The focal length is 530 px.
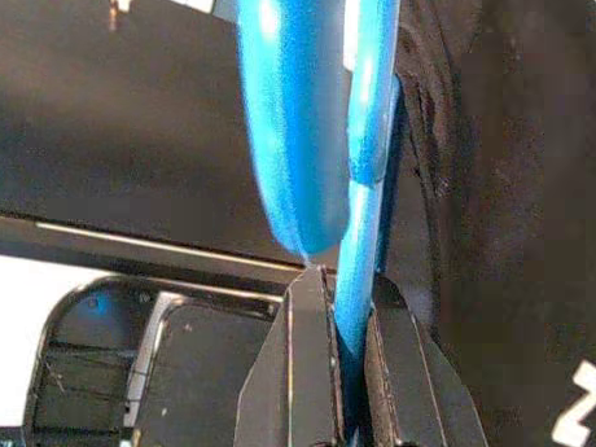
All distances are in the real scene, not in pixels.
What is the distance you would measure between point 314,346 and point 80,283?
3.059 ft

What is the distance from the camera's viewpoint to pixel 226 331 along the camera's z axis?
0.988m

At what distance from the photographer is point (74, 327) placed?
3.026 feet

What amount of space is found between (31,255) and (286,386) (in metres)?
0.985

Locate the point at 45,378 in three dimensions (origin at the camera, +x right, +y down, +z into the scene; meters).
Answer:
(-0.441, 0.271, 0.918)

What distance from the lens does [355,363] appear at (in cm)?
8.3

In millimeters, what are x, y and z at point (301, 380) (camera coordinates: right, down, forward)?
(0, 22, 74)

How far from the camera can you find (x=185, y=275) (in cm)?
102.3

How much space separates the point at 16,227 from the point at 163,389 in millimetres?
403

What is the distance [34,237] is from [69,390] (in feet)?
0.922

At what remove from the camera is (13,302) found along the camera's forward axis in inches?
35.87

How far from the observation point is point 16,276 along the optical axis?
2.984 ft

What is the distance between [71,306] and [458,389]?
93.8 centimetres

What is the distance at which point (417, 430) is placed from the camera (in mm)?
68

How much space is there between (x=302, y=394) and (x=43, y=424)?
1021 millimetres

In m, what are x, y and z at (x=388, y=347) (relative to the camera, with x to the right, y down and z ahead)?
(0.013, 0.018, 0.078)

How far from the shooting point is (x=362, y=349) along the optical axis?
0.083 m

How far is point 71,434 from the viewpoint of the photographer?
95.5cm
